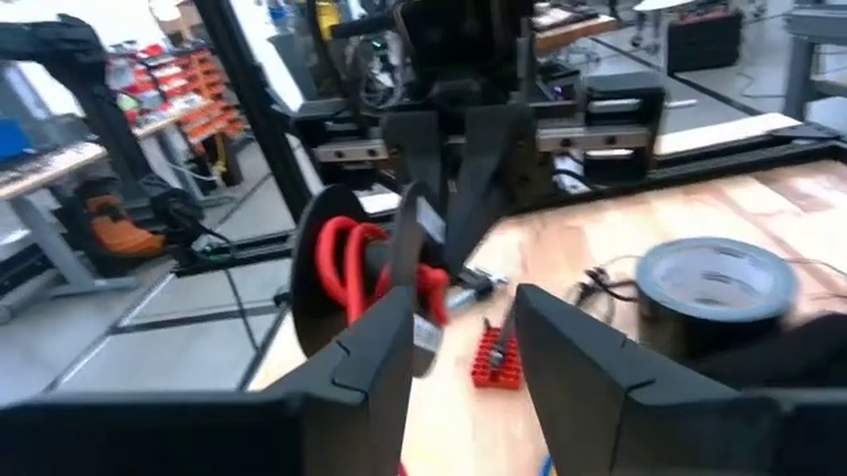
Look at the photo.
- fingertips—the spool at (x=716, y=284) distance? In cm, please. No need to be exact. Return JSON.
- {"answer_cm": 36}
